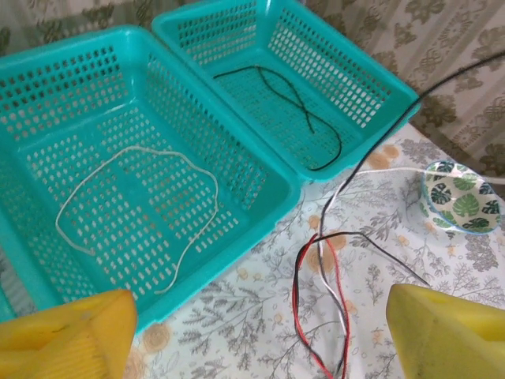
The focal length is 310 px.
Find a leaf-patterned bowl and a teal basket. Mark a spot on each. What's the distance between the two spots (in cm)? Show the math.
Leaf-patterned bowl: at (460, 203), depth ≈ 48.7 cm
Teal basket: at (87, 96), depth ≈ 43.8 cm
Offset across the image ≈ 59.0 cm
Depth offset = 48.7 - 43.8 = 4.9 cm
Distance = sqrt(offset across the image^2 + depth offset^2) = sqrt(59.0^2 + 4.9^2) = 59.2 cm
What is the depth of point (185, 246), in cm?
38.8
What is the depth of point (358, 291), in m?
0.401
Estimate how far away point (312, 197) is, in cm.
46.3
